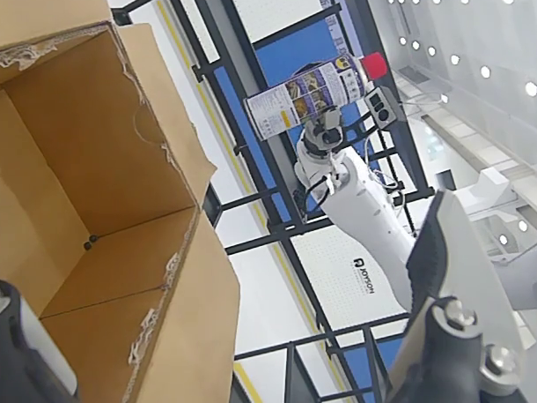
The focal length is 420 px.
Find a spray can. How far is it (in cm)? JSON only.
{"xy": [338, 81], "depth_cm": 55.9}
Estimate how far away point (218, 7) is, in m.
1.13
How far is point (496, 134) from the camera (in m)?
5.64
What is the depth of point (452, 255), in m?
0.10
